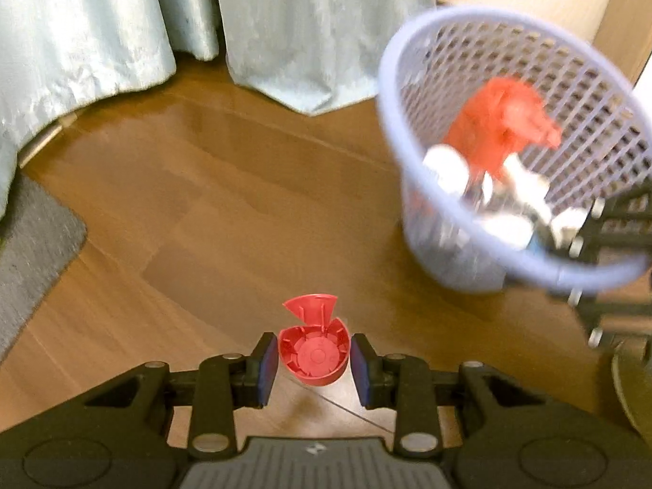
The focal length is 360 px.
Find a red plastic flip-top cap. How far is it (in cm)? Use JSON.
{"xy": [313, 348], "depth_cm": 15.7}
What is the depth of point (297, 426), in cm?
27.1
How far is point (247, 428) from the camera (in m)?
0.269
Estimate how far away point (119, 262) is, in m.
0.338
